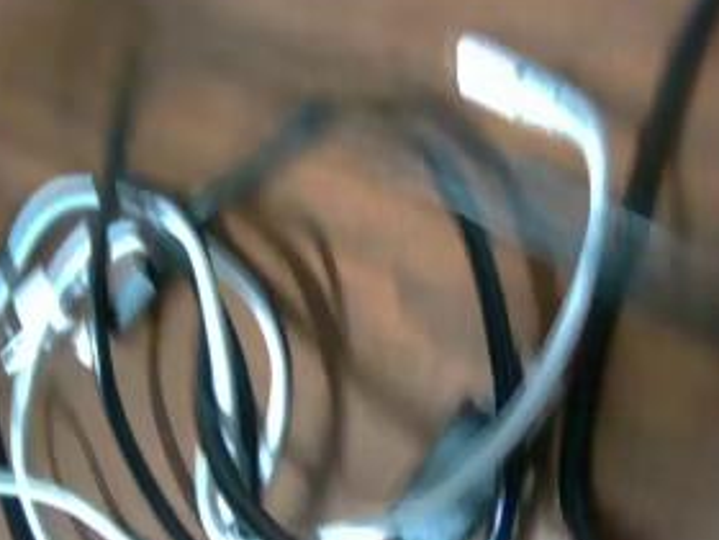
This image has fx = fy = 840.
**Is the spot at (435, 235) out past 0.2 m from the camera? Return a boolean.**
false

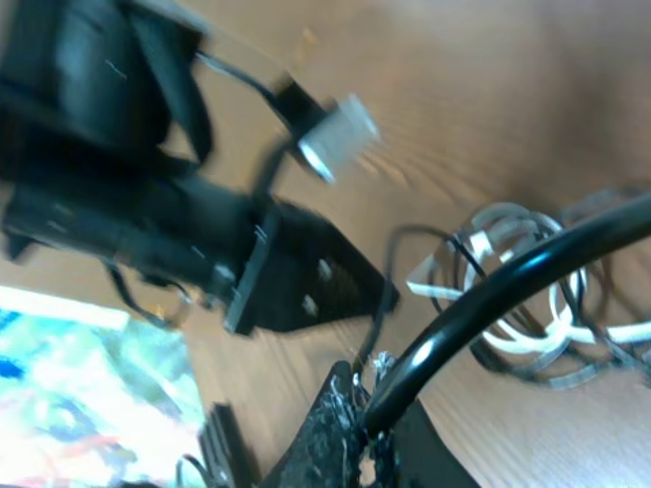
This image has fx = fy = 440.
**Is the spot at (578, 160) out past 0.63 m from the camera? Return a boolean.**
false

